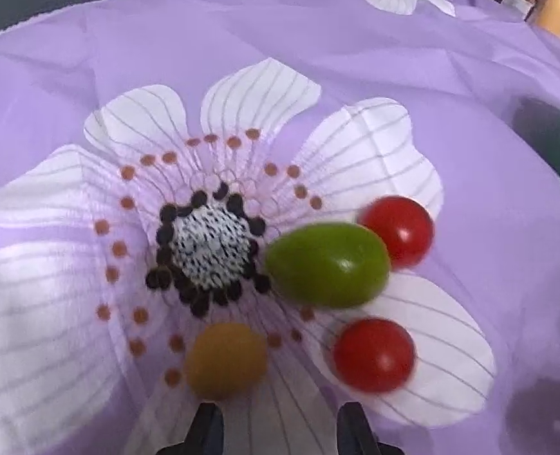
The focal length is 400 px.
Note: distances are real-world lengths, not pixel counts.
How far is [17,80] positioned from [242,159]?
20.6 centimetres

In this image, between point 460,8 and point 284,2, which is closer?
point 284,2

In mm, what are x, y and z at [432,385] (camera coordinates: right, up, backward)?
(60, -59, -138)

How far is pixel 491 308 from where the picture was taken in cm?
15.9

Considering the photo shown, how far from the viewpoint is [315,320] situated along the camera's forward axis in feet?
0.493

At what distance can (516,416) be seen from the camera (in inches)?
5.06

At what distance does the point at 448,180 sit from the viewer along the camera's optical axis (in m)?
0.191

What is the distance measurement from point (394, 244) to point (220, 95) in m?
0.118

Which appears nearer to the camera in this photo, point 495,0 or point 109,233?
point 109,233

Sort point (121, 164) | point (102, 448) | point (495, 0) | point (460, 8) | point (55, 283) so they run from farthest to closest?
point (495, 0)
point (460, 8)
point (121, 164)
point (55, 283)
point (102, 448)

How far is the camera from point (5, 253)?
4.94 inches

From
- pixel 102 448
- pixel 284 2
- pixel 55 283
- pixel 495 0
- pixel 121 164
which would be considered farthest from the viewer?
pixel 495 0

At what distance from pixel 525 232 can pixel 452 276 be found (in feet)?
0.163

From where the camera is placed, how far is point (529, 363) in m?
0.142

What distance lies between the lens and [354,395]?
132 millimetres

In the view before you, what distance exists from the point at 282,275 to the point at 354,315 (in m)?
0.035

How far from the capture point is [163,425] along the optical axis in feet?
0.383

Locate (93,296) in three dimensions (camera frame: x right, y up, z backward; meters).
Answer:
(-0.069, -0.023, -0.133)

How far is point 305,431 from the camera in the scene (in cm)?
12.3

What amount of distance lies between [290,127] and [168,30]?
184 millimetres

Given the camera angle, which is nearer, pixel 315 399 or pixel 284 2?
pixel 315 399

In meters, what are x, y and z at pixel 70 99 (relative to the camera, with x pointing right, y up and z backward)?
(-0.122, 0.082, -0.205)

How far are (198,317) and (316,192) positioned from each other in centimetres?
7.5
